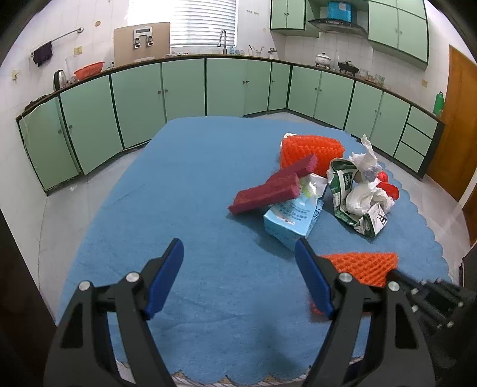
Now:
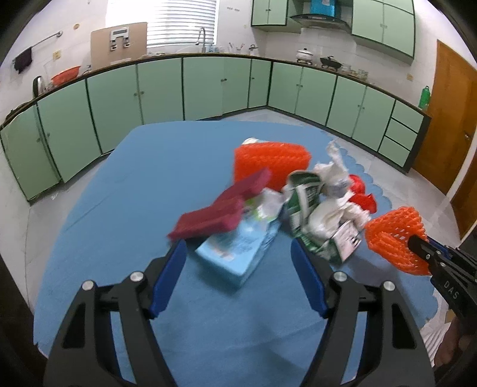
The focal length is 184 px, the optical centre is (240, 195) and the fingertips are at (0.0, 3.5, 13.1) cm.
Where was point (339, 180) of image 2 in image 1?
[371, 166]
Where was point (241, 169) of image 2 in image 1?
[290, 155]
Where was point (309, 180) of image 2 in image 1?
[346, 167]
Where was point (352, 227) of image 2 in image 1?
[380, 208]
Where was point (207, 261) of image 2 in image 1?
[272, 226]
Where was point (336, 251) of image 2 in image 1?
[369, 226]
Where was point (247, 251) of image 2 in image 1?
[304, 219]
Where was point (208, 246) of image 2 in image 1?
[272, 213]
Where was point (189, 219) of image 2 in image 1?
[248, 194]
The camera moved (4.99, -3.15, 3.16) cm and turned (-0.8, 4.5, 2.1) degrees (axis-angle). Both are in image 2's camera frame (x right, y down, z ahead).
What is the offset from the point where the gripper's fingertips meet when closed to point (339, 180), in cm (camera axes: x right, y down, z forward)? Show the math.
Same point in image 1: (371, 166)
Lens distortion: too large to triangulate
Depth ~ 17.3 cm
Right of the camera ~ 10.5 cm
Down from the camera ~ -1.6 cm
Offset = (right, down, depth) - fingertips = (10.5, -1.6, 17.3) - (0.0, 3.5, 13.1) = (10.5, -5.1, 4.2) cm
Between the fingers? no
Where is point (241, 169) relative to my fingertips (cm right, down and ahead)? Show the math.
Same point in image 1: (290, 155)
Lens distortion: too large to triangulate
Depth ~ 24.2 cm
Right of the camera = (x - centre x) * depth / focal length = (241 - 240) * 24.2 / 184 = 0.1 cm
Down from the camera = (y - centre y) * depth / focal length = (169 - 195) * 24.2 / 184 = -3.4 cm
Offset = (right, down, depth) - fingertips = (0.1, -3.4, 24.2) - (0.0, 3.5, 13.1) = (0.1, -6.9, 11.1) cm
Between the fingers? no
